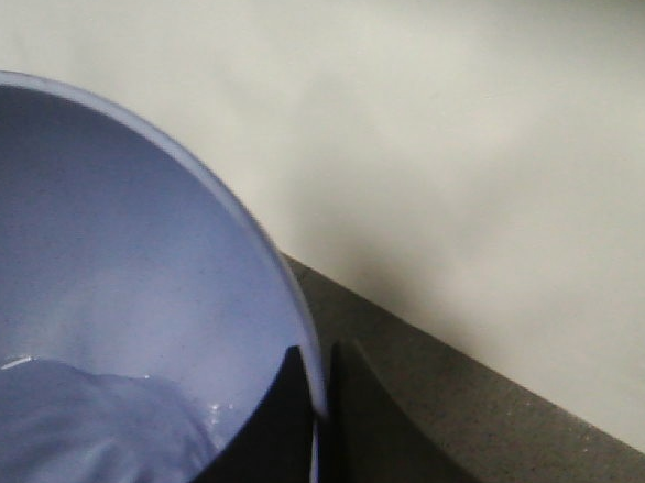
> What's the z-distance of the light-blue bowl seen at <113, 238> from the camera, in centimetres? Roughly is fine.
15
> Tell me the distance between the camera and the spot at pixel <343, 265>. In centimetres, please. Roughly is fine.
43
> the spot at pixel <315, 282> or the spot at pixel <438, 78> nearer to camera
spot at pixel <438, 78>
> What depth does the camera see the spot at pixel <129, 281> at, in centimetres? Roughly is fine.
16
